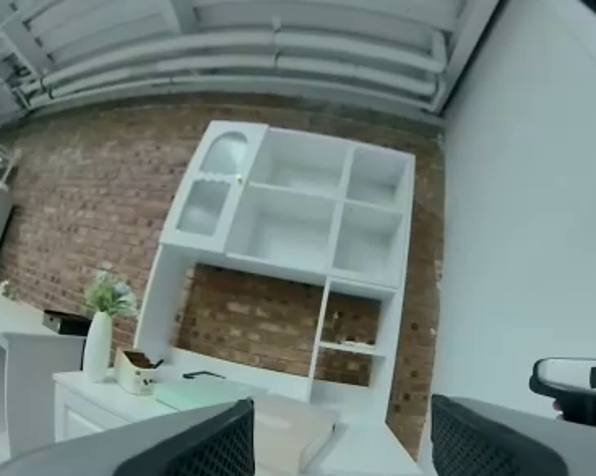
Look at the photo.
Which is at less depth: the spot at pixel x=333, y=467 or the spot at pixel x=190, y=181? The closer one is the spot at pixel x=333, y=467.
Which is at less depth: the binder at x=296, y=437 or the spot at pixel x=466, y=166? The closer one is the binder at x=296, y=437.
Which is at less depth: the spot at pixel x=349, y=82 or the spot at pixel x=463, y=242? The closer one is the spot at pixel x=463, y=242.
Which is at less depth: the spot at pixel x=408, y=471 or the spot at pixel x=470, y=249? The closer one is the spot at pixel x=408, y=471.
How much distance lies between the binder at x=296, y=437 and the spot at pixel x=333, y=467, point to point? I'd say 10.0cm.
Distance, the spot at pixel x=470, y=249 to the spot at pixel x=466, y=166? It's about 49.1cm.
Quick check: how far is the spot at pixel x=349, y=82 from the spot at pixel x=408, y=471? It's about 188.3cm.
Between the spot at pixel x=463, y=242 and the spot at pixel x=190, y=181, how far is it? Estimated: 127.8cm.
